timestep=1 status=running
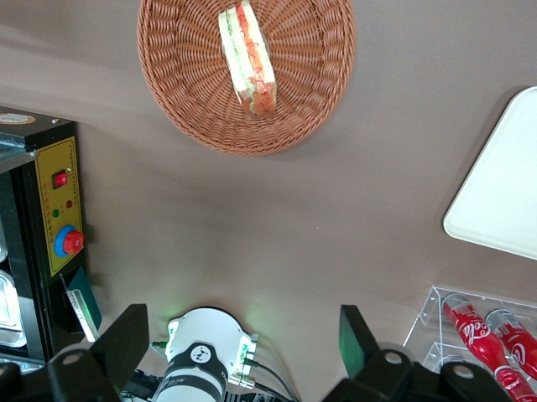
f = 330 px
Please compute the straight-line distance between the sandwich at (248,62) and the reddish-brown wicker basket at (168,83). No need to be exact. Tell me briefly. About 15 centimeters, straight-line.
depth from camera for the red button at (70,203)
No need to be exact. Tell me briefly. 56 centimeters or so.
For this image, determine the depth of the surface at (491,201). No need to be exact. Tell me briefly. I'd say 55 centimeters.
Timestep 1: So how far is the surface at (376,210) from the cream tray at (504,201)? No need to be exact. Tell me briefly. Just about 21 centimeters.
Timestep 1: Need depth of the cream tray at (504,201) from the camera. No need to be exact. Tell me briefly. 55 centimeters from the camera.
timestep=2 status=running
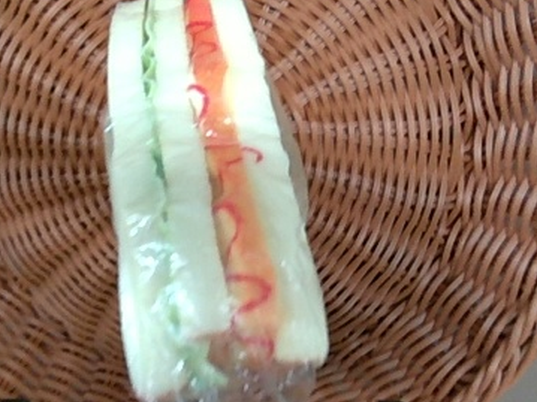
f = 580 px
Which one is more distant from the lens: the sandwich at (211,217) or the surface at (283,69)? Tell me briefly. The surface at (283,69), it's more distant.
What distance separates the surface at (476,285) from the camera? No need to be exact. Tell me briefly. 23 centimeters, roughly.
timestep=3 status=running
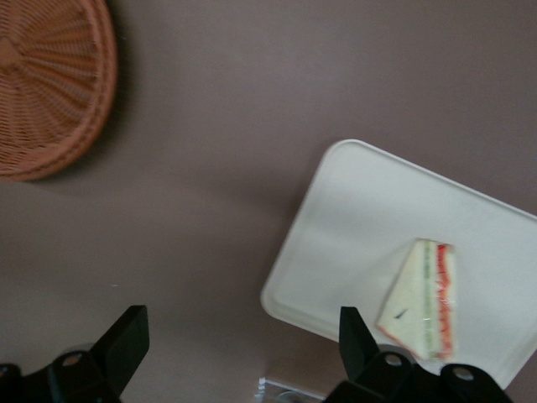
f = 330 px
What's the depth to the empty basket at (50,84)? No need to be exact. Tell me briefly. Depth: 39 centimeters.
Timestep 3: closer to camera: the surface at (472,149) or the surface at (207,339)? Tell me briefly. The surface at (472,149) is in front.
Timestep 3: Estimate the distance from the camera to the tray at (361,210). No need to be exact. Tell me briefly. It's about 42 centimeters away.
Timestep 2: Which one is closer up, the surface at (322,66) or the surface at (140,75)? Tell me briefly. The closer one is the surface at (140,75).
